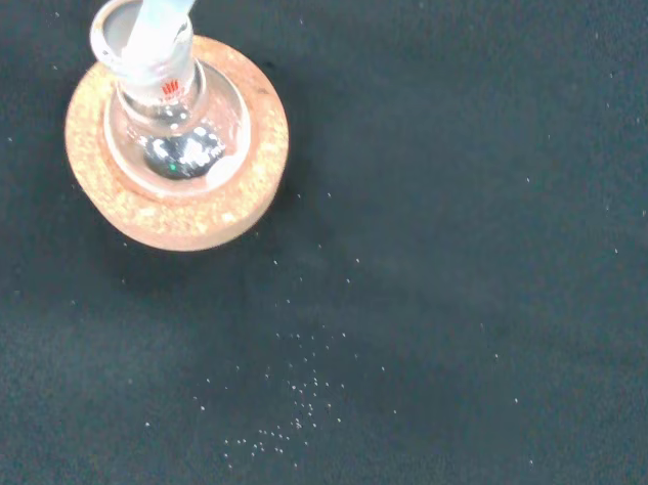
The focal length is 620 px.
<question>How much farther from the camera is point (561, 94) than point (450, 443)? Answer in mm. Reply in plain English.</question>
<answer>Point (561, 94) is farther from the camera than point (450, 443) by 40mm.</answer>
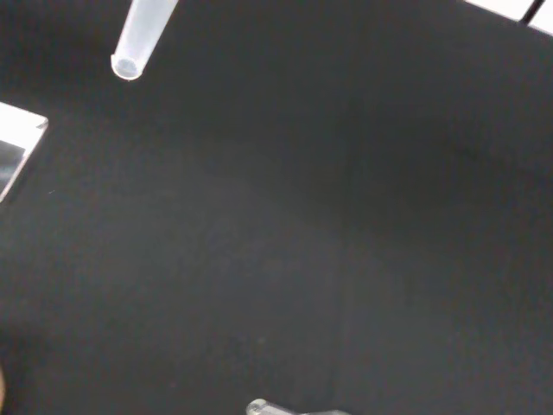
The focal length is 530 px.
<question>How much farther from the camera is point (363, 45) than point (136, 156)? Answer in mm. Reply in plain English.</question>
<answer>Point (363, 45) is farther from the camera than point (136, 156) by 192mm.</answer>
